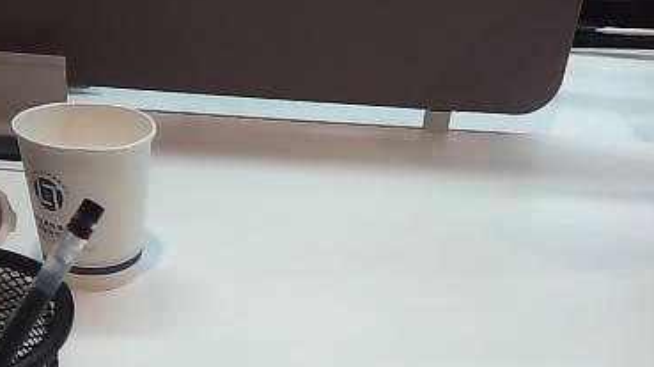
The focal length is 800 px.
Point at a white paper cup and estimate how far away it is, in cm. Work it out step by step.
Pixel: (103, 156)
Edge pixels: (31, 195), (146, 195)
Apparent size = 146 - 31 = 115 px
Physical size ≈ 5.8 cm
Depth = focal length * physical size / apparent size = 800 * 5.8 / 115 = 40.3 cm
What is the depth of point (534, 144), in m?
0.718
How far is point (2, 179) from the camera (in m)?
0.563
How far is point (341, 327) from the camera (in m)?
0.429
